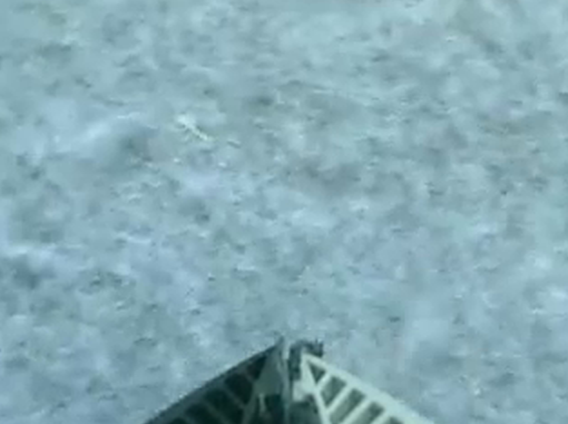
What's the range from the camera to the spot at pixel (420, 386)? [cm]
13.5 centimetres.
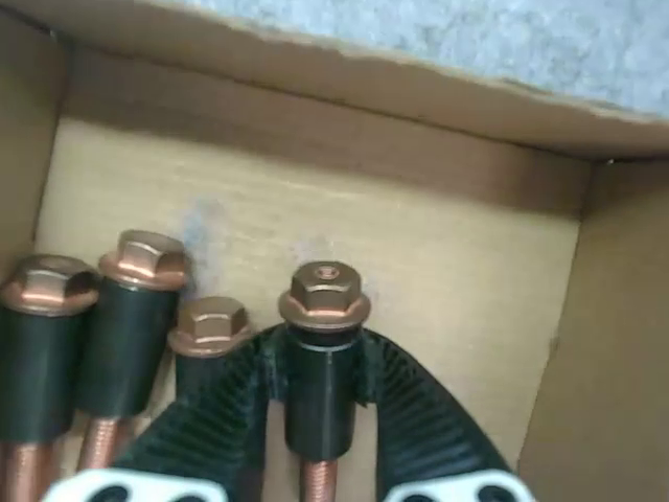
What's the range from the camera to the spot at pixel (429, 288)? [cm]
13.2 centimetres.
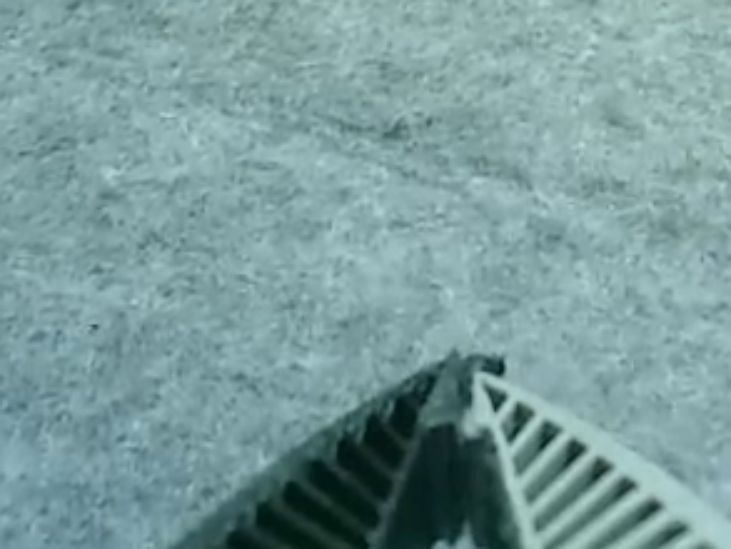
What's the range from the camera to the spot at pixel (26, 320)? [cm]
23.1 centimetres.
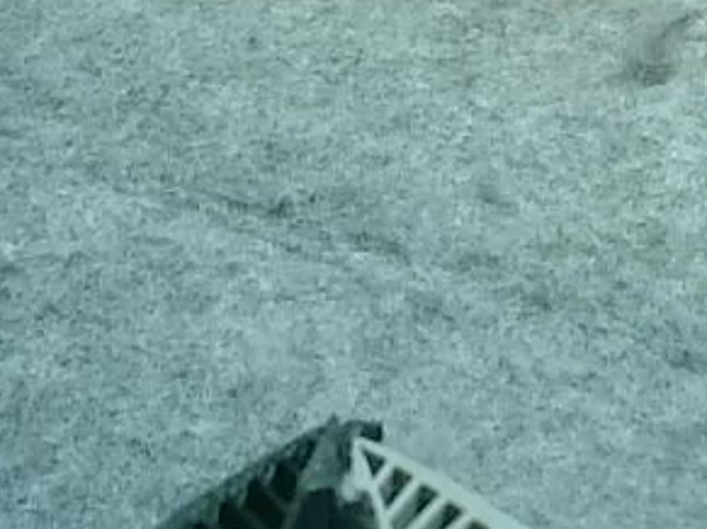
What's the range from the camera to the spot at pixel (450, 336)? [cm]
22.3 centimetres.
